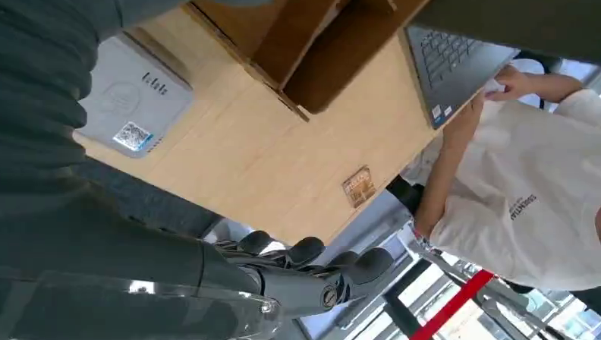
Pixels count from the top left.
**Question:** Give an estimate of the distance between the spot at pixel [396, 288] and the spot at pixel [344, 320]. Use metres. Round it. Reply in plain English.
**Answer:** Best guess: 0.7 meters.

**Question:** Give an estimate of the distance between the spot at pixel [301, 12] and the spot at pixel [184, 213]. Use metres. Round it. Reply in plain English.
**Answer:** Best guess: 1.3 meters.

**Question:** Give an estimate of the distance between the spot at pixel [401, 254] and the spot at pixel [479, 187]. Use metres. Round it. Reply in plain English.
**Answer:** Best guess: 2.5 meters.

**Question:** From this vantage point, how far off is the spot at pixel [479, 187]? Use metres. Round it. Reply in plain English.
**Answer:** Somewhere near 0.8 meters.

**Question:** How far off is the spot at pixel [344, 320] from whoever took this picture? Use metres. Round it. Reply in plain English.
**Answer:** Roughly 3.3 meters from the viewpoint.

